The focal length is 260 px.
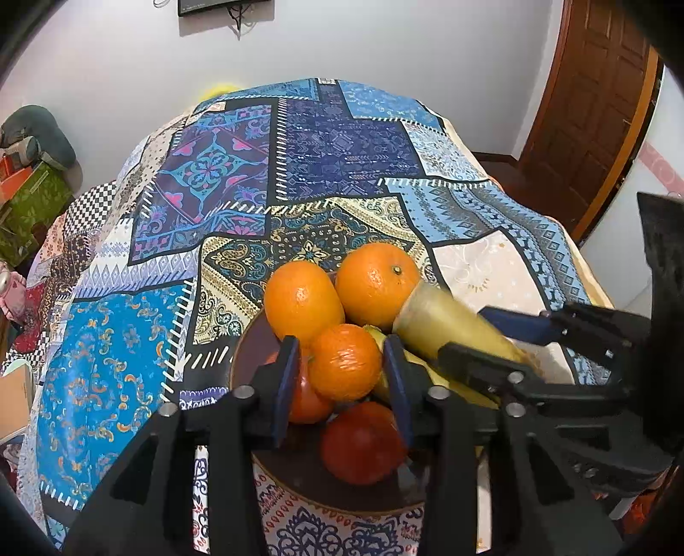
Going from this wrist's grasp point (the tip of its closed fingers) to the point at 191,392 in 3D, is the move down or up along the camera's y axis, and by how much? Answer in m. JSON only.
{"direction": "down", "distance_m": 0.053}

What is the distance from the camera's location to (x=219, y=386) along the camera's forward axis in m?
0.161

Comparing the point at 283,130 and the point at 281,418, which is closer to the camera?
the point at 281,418

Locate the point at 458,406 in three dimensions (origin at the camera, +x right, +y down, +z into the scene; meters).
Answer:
(0.035, 0.040, 0.068)

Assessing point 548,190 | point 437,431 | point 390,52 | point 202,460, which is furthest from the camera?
point 548,190

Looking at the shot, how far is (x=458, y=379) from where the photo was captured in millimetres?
120

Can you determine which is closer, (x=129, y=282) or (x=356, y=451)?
(x=356, y=451)

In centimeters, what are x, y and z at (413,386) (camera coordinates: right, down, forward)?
(2.4, 3.7, 8.1)

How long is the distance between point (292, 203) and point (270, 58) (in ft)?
3.463

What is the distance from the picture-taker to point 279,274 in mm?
165

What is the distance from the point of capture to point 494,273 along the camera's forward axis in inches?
8.96

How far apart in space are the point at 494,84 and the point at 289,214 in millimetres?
1826

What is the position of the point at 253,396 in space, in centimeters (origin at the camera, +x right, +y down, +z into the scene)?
(-2.8, 3.8, 7.4)

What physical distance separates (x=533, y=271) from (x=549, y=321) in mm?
123

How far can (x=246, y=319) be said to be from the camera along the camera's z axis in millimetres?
198

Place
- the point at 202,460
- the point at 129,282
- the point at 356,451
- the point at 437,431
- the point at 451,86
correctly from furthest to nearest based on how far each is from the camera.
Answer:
the point at 451,86, the point at 129,282, the point at 202,460, the point at 356,451, the point at 437,431

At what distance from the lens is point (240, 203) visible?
28.6 cm

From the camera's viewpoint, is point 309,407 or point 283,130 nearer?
point 309,407

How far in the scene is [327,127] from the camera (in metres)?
0.372

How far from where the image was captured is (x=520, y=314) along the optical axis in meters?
0.134

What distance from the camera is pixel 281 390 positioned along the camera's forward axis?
3.17 inches

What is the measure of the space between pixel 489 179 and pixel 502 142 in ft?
6.142

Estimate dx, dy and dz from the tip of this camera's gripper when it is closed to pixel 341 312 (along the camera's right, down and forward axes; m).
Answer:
(-0.001, -0.011, 0.041)

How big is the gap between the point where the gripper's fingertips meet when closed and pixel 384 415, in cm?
4.4

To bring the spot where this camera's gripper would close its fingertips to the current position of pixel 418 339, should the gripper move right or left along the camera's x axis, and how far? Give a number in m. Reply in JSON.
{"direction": "right", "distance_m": 0.044}

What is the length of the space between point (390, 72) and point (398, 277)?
1379 mm

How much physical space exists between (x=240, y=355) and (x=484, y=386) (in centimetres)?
15.3
